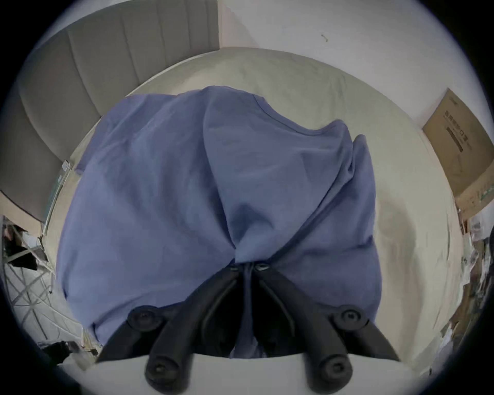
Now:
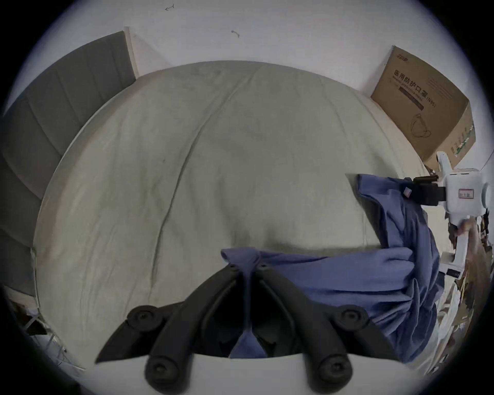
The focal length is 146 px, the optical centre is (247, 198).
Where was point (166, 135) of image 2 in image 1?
[310, 98]
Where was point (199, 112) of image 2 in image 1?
[327, 94]
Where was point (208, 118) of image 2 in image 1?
[338, 102]
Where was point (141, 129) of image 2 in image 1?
[277, 83]
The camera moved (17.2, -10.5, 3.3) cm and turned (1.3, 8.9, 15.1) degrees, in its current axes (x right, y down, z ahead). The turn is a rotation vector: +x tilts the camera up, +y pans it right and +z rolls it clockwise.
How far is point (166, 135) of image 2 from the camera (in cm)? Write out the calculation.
Same point in image 1: (310, 98)
Lens distortion: too large to triangulate
Depth by eye ≈ 21.2 cm
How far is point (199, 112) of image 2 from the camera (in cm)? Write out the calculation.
Same point in image 1: (327, 94)
Lens distortion: too large to triangulate
Depth by eye ≈ 24.7 cm
